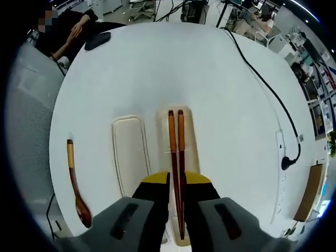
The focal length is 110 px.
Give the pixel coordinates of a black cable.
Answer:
(269, 86)

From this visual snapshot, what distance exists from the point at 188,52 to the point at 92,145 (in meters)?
0.289

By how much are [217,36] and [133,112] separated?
376 millimetres

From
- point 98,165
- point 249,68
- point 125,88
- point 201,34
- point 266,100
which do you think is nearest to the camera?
point 98,165

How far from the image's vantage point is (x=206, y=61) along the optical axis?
0.227 m

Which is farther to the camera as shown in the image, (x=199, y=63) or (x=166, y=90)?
(x=199, y=63)

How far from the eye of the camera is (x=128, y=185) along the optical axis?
14.1 centimetres

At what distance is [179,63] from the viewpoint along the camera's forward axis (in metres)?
0.217

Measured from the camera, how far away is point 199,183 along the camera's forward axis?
0.272ft

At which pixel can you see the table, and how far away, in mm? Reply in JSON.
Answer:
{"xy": [157, 68], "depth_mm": 208}

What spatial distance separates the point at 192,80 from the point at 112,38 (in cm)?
30.8

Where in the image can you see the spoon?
(83, 212)

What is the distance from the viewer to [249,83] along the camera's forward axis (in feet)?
0.733

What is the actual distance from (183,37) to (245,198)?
42.5 cm

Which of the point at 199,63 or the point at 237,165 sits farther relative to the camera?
the point at 199,63

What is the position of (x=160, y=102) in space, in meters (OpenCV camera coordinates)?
(-0.021, -0.035, 0.186)

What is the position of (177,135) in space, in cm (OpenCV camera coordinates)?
(0.6, 1.9, 16.7)

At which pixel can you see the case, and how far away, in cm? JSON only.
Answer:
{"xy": [191, 149], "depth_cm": 15.8}

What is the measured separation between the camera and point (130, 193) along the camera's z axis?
137mm

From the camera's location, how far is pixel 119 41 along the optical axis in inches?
9.32

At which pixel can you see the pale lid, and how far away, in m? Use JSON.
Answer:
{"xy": [129, 152], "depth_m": 0.157}

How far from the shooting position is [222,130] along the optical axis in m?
0.180
